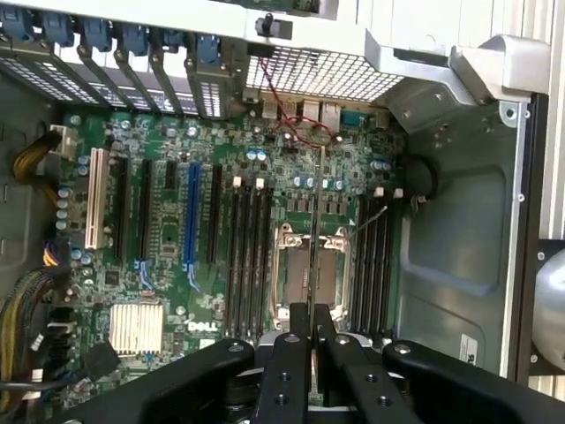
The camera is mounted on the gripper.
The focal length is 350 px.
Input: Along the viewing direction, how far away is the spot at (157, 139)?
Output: 31.5 cm
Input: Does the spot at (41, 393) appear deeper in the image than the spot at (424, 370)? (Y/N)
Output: Y
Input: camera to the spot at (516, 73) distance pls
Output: 20.5 cm
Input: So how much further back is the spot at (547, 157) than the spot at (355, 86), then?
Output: 13.2 cm
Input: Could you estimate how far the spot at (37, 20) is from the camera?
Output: 18.8 cm
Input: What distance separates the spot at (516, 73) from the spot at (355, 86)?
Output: 10.7 cm
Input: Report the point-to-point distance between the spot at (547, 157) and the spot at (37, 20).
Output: 49.7 cm
